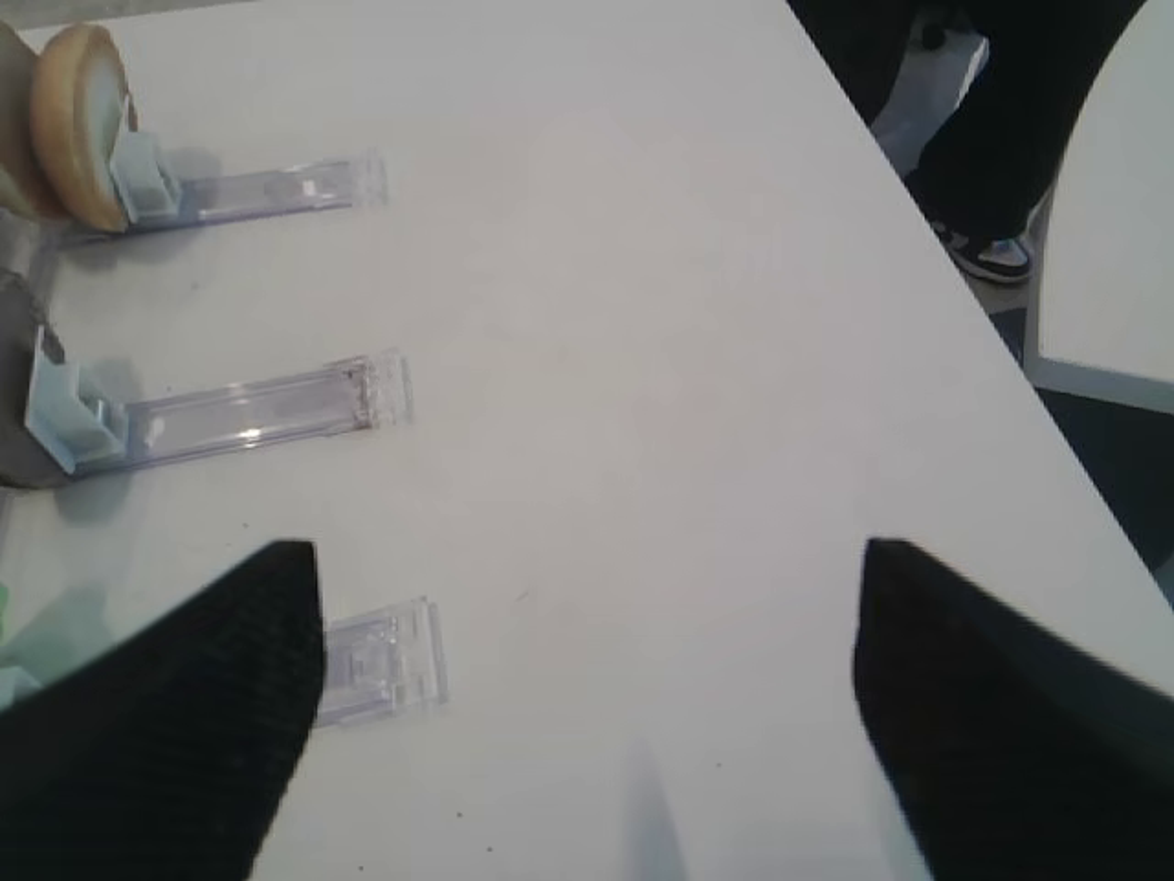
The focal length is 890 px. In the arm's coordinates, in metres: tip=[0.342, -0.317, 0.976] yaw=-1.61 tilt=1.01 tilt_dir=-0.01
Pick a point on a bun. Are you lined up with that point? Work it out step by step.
Bun: at (79, 101)
Going straight down, the gripper lands at: (610, 857)
Error right in the picture ≈ -0.199 m
Error up in the picture ≈ 0.247 m
Picture right, in the arm's axes = (cos(yaw), sin(yaw)) = (cos(-1.61), sin(-1.61)) = (-0.039, -0.999)
Picture up, in the arm's axes = (-sin(yaw), cos(yaw)) = (0.999, -0.039)
Move = error right × picture right + error up × picture up = -0.199 × (-0.039, -0.999) + 0.247 × (0.999, -0.039) = (0.255, 0.189) m
Target = tip + move = (0.342, -0.317) + (0.255, 0.189) = (0.597, -0.128) m
Distance to move = √(0.255² + 0.189²) = 0.317 m
Lined up (within 0.02 m)? 0.317 ≥ 0.02, so no
